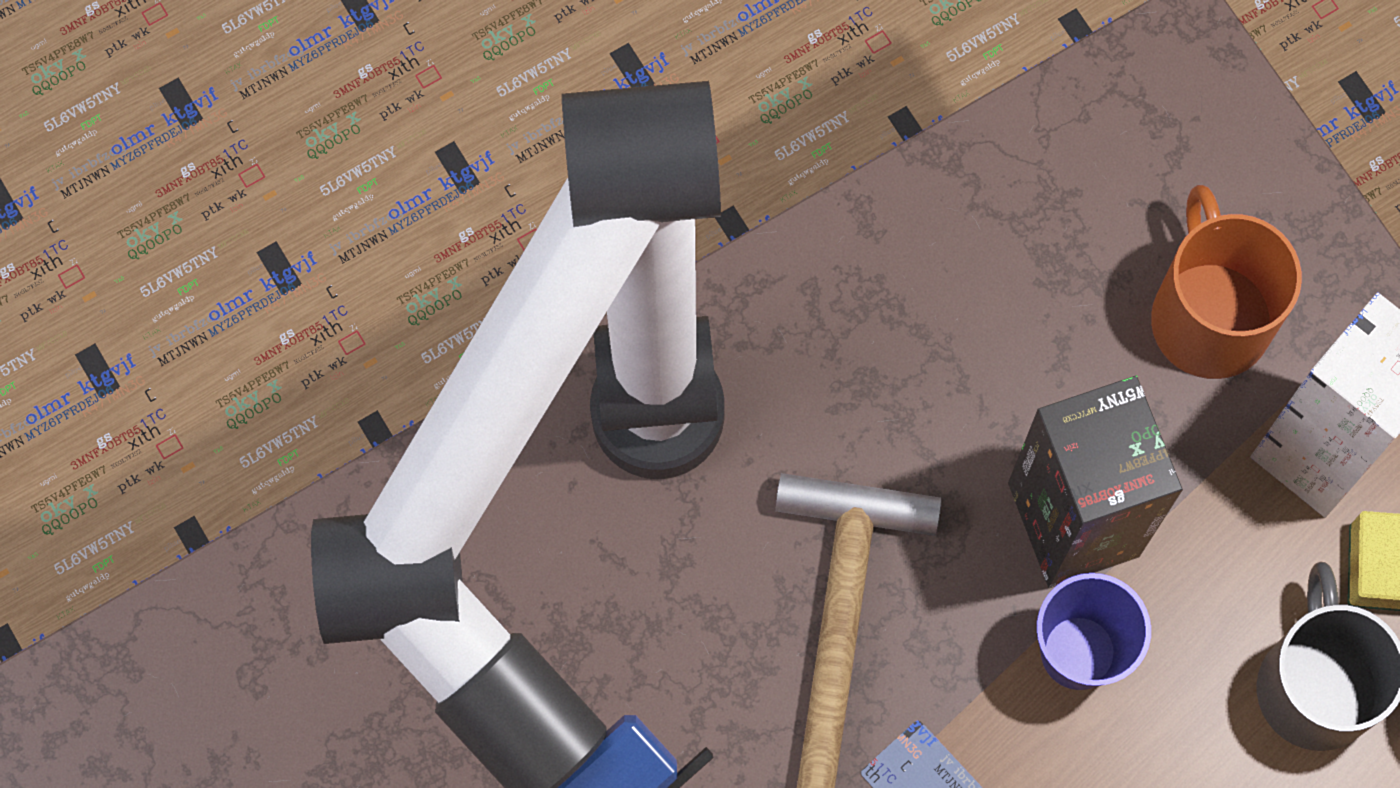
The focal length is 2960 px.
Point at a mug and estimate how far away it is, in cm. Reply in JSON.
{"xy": [1329, 671], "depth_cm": 199.4}
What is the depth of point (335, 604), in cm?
159.2
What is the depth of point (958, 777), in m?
1.979
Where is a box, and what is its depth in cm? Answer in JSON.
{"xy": [1093, 481], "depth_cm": 183.3}
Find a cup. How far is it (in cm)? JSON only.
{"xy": [1092, 631], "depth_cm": 200.2}
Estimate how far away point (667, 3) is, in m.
2.911
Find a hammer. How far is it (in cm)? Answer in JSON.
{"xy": [844, 597], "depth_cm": 198.7}
